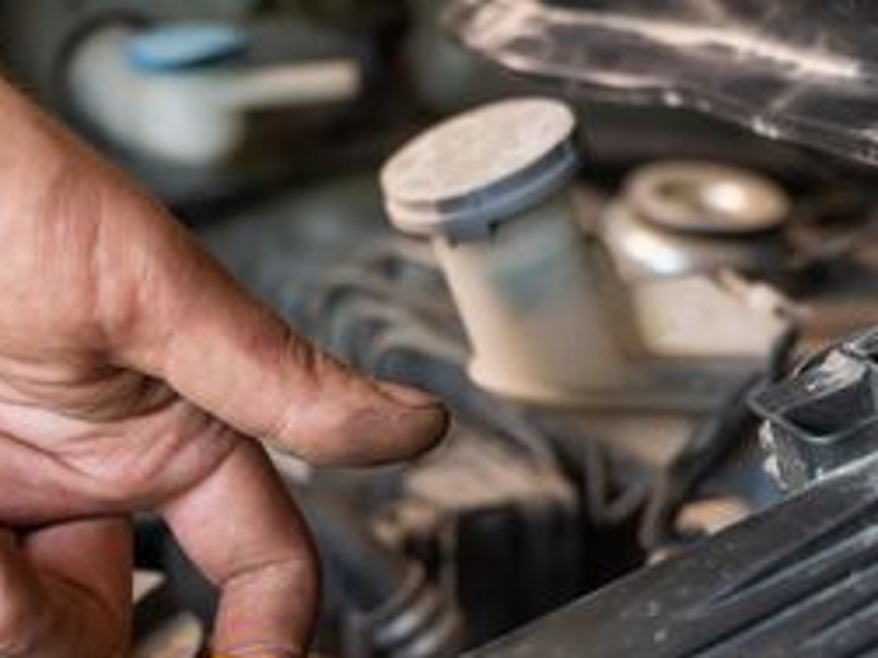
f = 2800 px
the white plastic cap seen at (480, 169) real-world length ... 53 mm
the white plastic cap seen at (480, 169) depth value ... 722 mm
